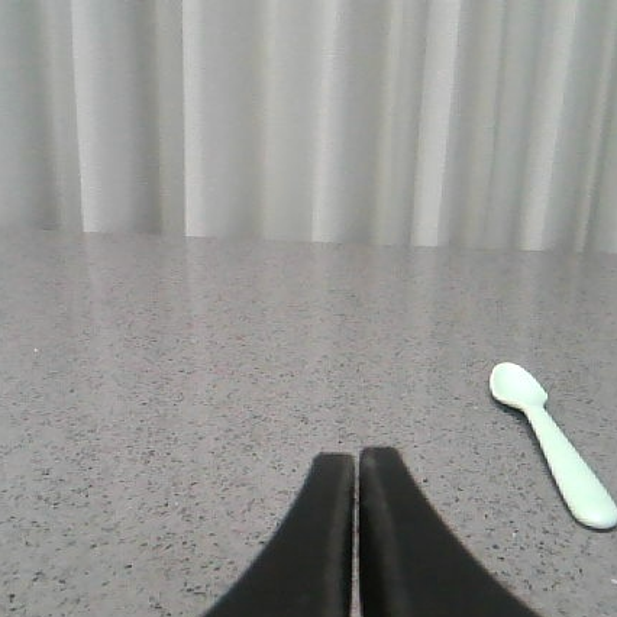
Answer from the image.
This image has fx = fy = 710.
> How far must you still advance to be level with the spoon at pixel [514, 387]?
11.3 inches
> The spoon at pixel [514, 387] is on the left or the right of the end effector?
right
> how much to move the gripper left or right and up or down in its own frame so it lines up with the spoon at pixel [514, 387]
right by 4.1 inches and down by 5.1 inches
